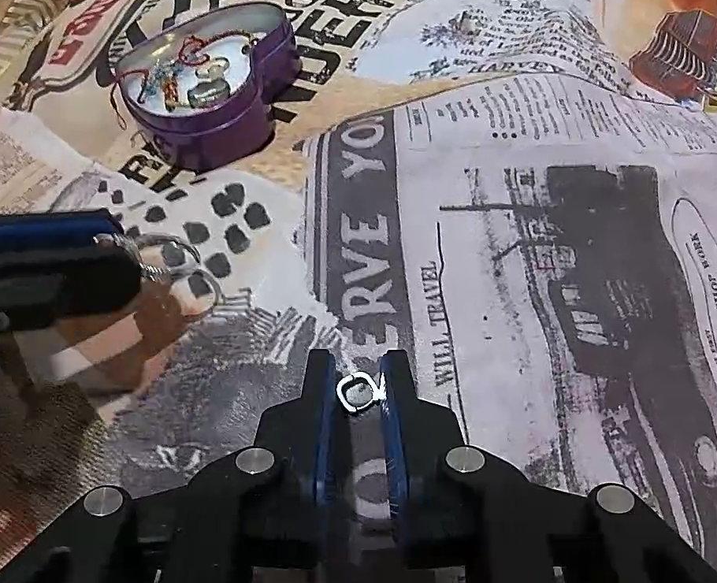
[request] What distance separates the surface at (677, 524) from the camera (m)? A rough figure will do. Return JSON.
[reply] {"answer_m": 0.10}
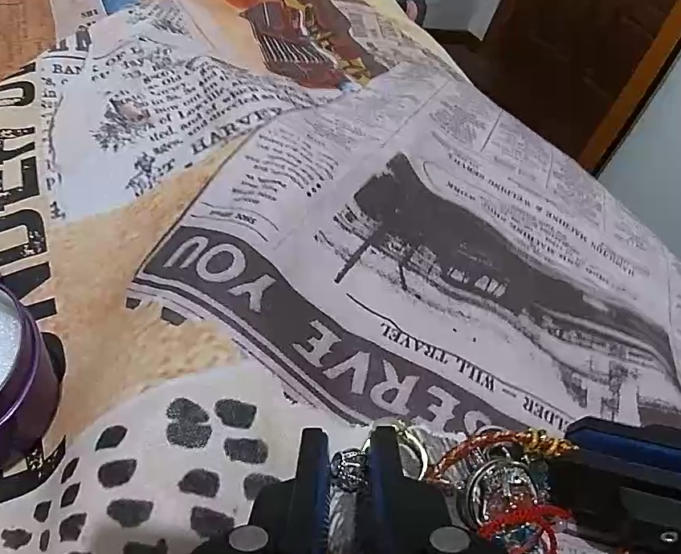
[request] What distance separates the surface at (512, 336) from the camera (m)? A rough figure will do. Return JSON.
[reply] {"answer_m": 0.17}
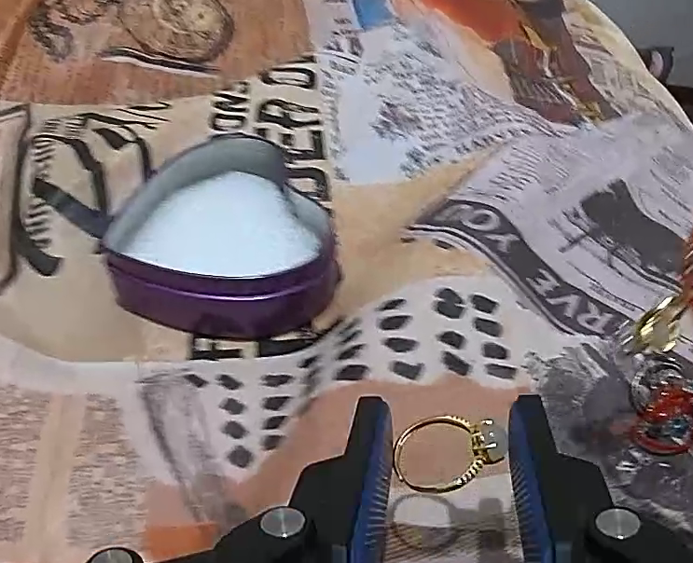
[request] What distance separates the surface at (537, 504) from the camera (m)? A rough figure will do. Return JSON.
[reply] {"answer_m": 0.09}
